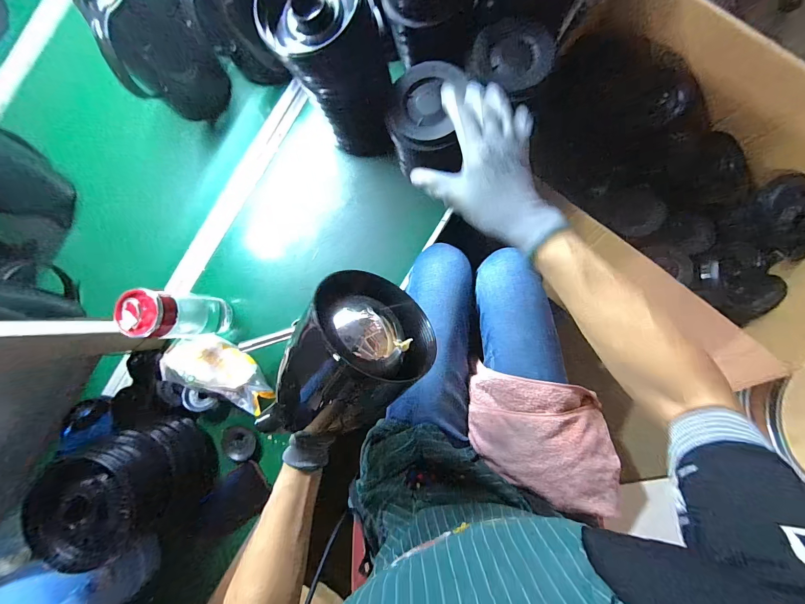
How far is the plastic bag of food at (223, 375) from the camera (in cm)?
58.0
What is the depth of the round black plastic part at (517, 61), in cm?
47.0
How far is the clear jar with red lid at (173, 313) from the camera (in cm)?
53.2
